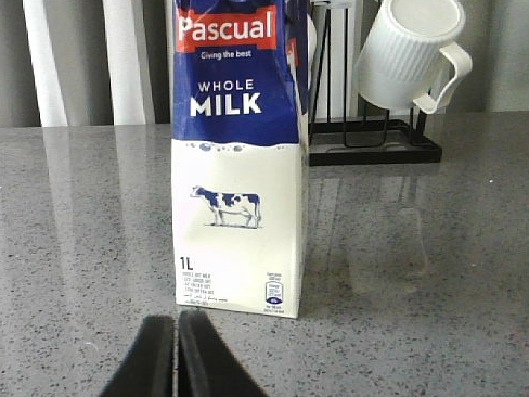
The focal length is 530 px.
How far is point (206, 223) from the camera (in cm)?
29.7
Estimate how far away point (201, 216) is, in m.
0.296
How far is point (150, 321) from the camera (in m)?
0.108
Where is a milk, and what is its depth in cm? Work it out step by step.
Position in the image: (241, 151)
Edge pixels: (171, 146), (301, 146)
Apparent size = 301 - 171 = 130 px
Real size ≈ 6.7 cm
Distance from the camera = focal length · real size / apparent size = 530 · 6.7 / 130 = 27.3 cm
